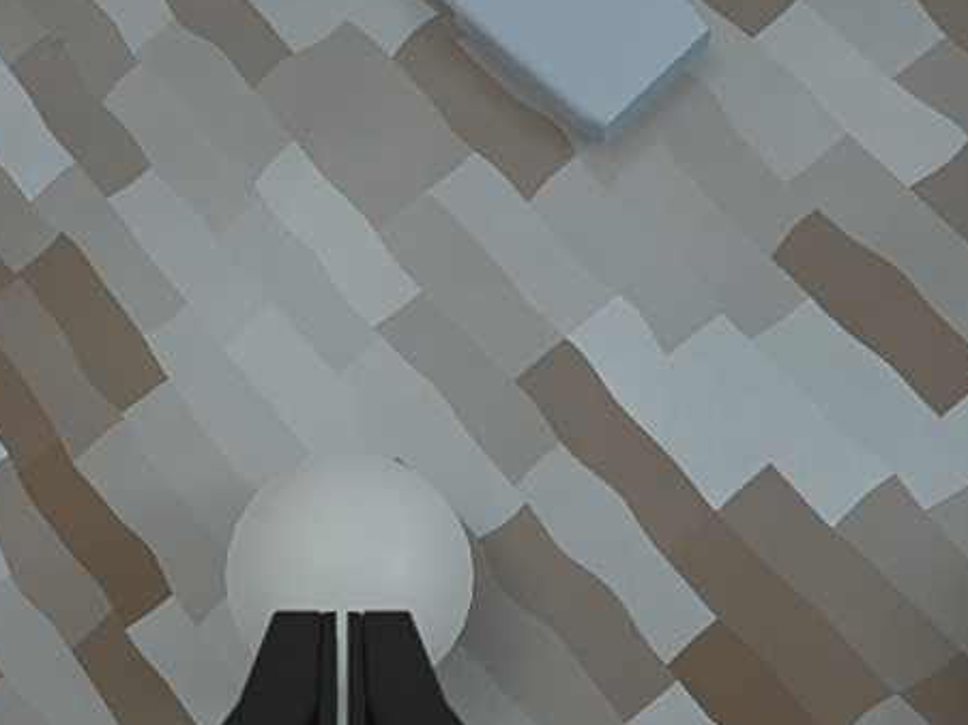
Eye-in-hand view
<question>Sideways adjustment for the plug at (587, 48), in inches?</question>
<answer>Just about 1.9 inches to the right.</answer>
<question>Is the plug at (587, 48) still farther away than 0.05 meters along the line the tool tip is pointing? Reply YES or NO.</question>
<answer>YES</answer>
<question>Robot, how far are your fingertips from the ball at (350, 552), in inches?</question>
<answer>roughly 2.2 inches</answer>
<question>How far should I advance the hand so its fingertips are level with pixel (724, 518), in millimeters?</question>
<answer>Approx. 84 millimeters.</answer>
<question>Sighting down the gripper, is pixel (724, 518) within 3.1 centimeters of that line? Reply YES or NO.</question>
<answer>NO</answer>
